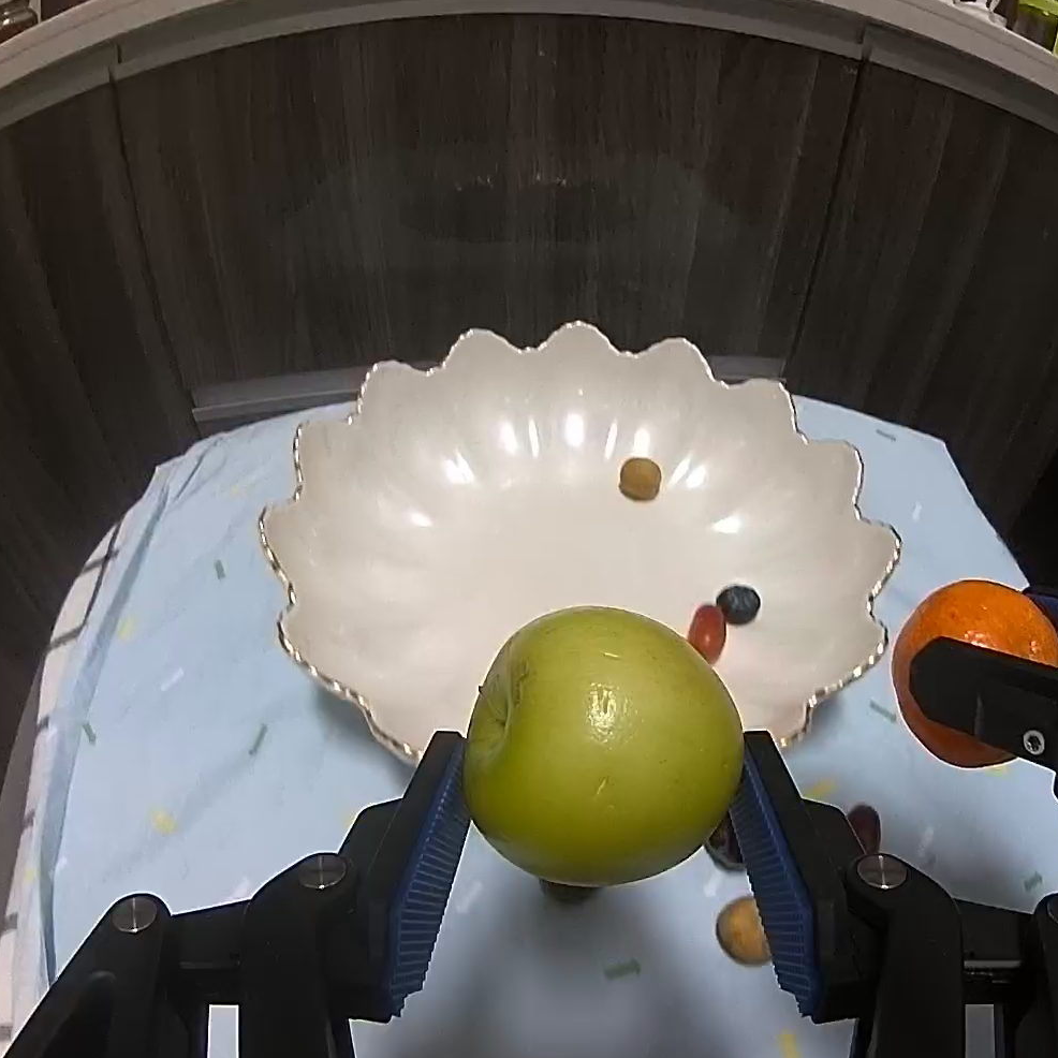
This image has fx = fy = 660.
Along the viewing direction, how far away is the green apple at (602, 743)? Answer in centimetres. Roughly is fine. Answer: I'd say 9 cm.
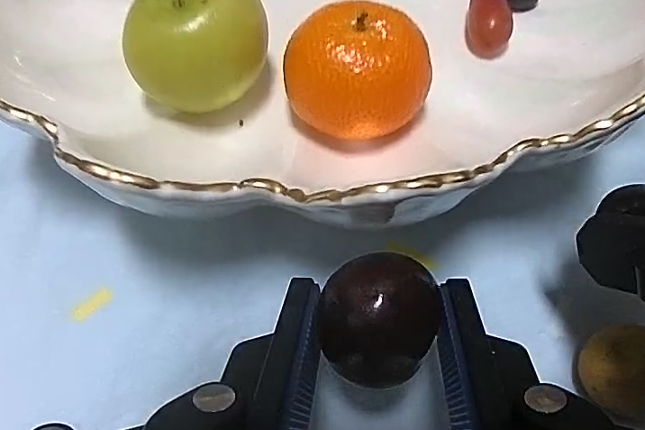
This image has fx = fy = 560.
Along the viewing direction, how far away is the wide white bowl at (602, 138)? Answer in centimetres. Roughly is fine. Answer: I'd say 12 cm.
